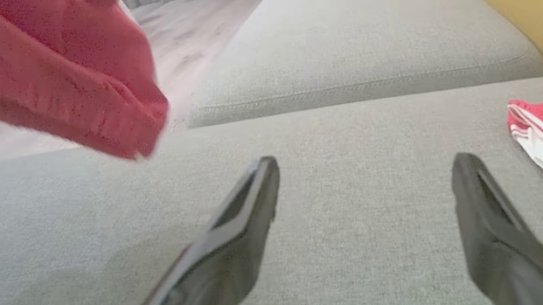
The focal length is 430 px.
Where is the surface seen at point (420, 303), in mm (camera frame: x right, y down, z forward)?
(75, 78, 213)

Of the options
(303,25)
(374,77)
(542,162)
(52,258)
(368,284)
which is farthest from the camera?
(303,25)

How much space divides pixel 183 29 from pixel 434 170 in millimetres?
2673

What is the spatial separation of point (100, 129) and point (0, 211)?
236mm

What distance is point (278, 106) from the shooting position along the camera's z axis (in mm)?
624

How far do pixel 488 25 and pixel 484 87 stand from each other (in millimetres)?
271

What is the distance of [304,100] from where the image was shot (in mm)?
614

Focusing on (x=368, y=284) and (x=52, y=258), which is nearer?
(x=368, y=284)

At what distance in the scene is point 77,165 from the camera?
0.47 metres

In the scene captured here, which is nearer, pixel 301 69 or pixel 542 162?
pixel 542 162

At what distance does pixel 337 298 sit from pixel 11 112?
0.616 feet

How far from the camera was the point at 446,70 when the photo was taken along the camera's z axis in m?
0.56

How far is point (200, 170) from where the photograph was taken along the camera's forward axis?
38.2 cm

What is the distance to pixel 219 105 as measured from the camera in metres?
0.65

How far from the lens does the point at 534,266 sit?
0.221ft

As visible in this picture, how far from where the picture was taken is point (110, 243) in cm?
32.4

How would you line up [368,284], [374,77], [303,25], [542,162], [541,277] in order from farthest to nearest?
[303,25] → [374,77] → [542,162] → [368,284] → [541,277]

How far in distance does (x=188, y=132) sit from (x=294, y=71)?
0.23 m

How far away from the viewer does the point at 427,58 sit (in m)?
0.58

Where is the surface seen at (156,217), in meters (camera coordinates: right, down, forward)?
(-0.082, 0.047, 0.338)

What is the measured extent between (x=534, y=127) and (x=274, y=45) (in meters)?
0.51

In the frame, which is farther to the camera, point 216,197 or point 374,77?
point 374,77

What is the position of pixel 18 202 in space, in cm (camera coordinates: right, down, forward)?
(-21.8, 4.3, 42.7)
